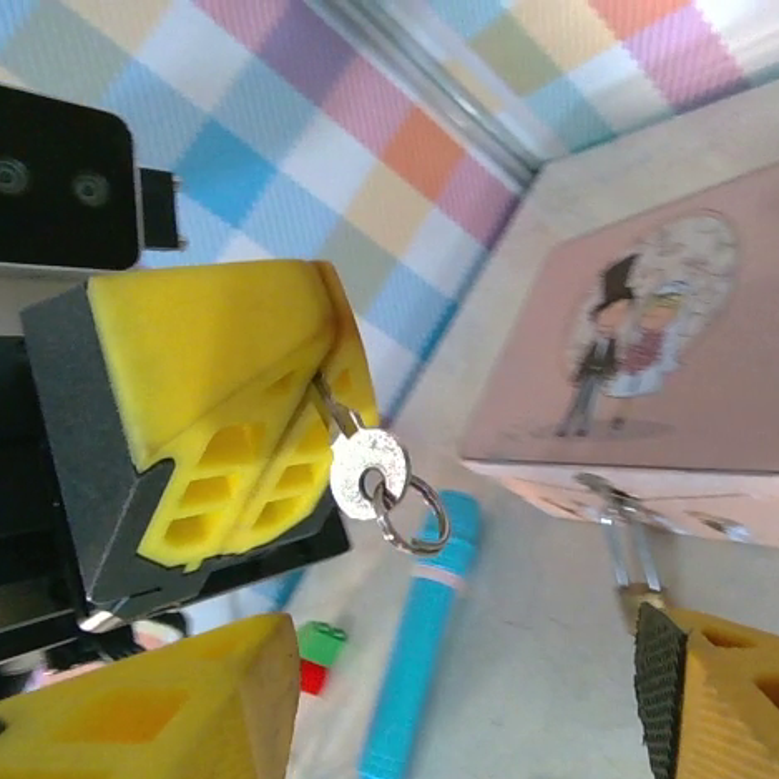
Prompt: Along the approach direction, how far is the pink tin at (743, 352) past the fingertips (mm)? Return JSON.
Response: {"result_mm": 194}

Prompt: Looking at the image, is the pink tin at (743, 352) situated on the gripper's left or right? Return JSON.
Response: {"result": "right"}

